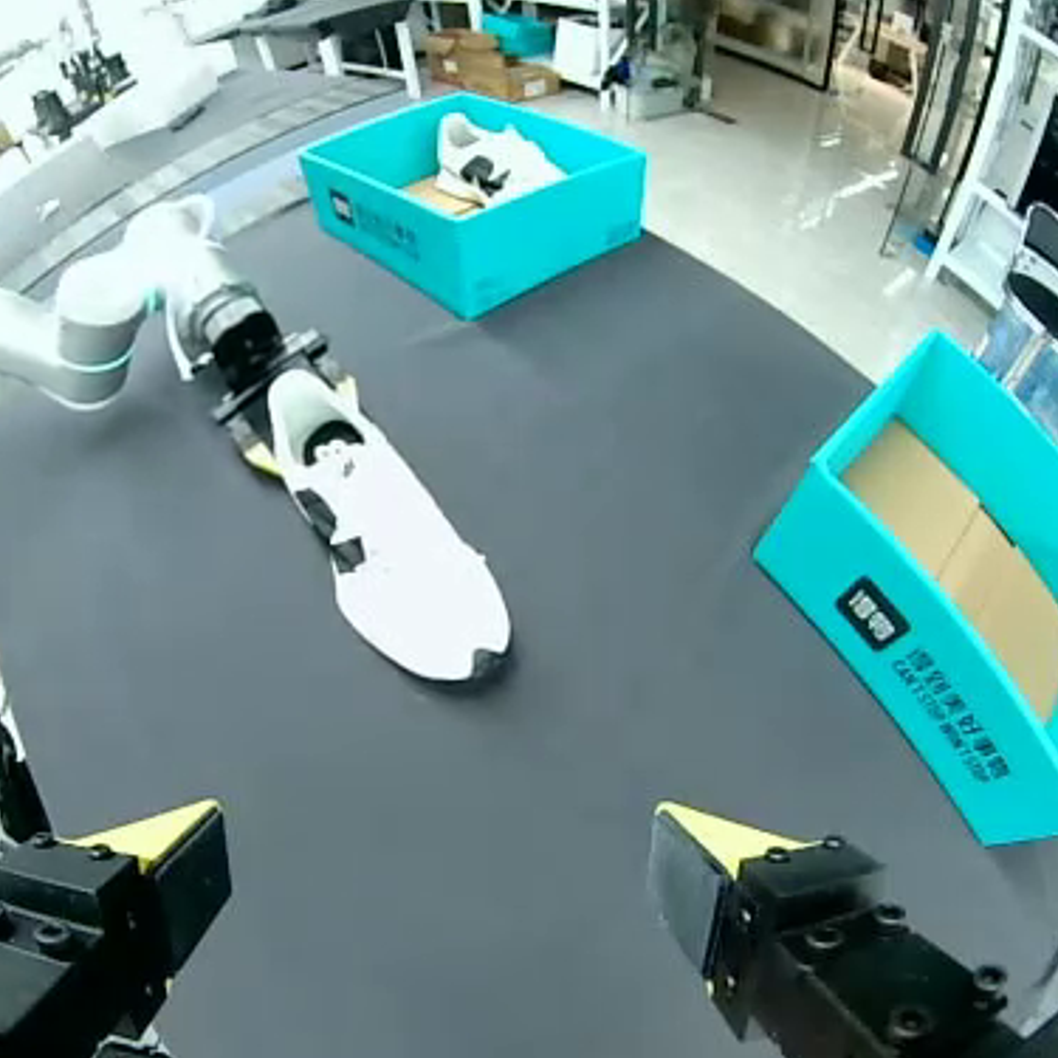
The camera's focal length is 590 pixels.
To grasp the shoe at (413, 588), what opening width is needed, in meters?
Approximately 0.096 m.
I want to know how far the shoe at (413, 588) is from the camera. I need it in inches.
The camera is 17.3 in from the shoe at (413, 588).
